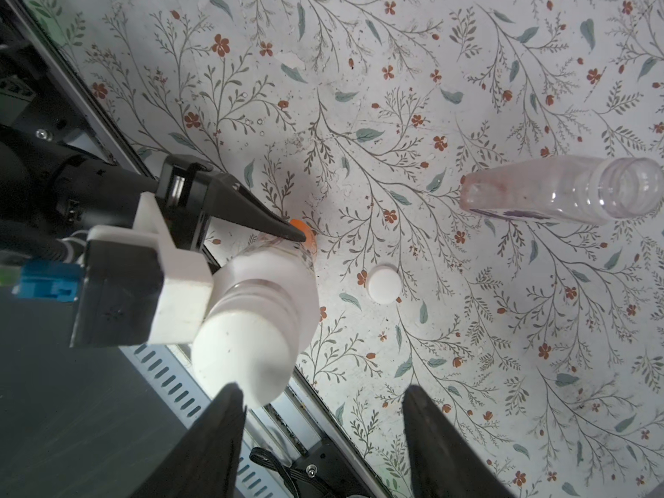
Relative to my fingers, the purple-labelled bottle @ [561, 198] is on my right.
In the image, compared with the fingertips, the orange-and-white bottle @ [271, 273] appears higher.
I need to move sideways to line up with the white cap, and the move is 36 mm left.
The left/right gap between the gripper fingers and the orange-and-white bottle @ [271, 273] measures 29 mm left.
